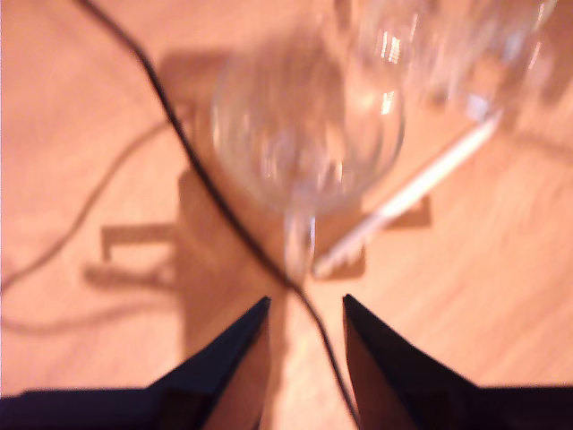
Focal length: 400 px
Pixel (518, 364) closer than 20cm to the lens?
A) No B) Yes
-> A) No
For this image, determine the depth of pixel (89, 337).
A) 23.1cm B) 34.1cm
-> A) 23.1cm
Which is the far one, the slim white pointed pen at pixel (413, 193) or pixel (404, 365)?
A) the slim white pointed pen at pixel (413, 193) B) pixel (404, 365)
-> A) the slim white pointed pen at pixel (413, 193)
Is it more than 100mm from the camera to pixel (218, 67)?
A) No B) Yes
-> B) Yes
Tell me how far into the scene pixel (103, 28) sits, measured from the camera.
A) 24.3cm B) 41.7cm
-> A) 24.3cm
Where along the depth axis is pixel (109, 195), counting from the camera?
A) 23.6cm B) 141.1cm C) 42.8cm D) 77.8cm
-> A) 23.6cm
